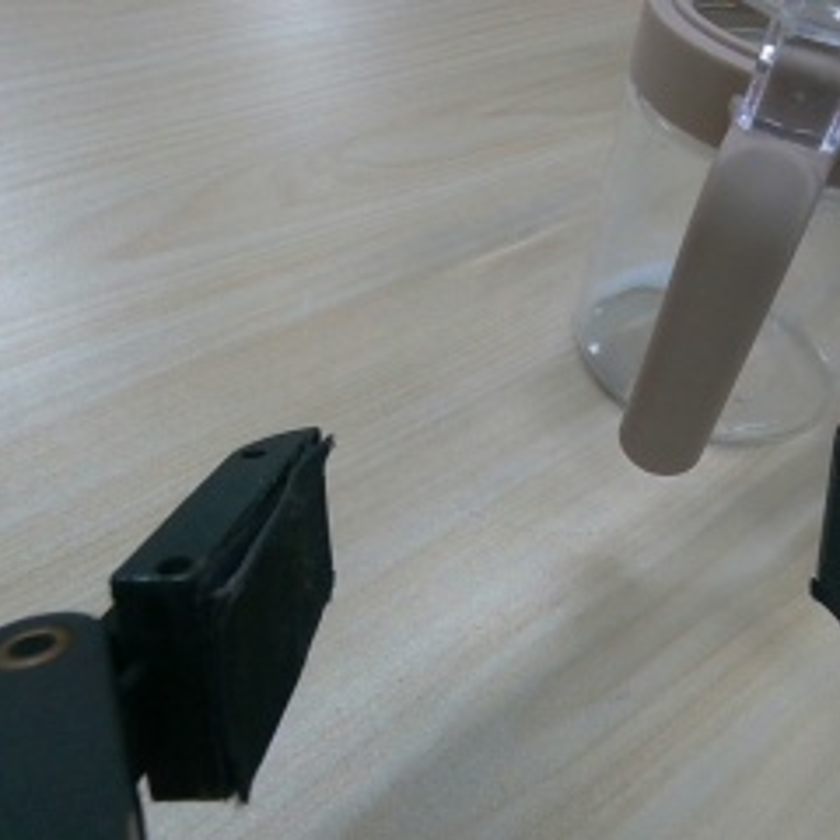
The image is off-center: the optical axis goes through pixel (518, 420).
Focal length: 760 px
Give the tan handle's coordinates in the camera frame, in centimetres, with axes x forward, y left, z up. [12.2, -4.0, 3.9]
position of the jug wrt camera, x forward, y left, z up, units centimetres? [12.4, -4.9, 5.0]
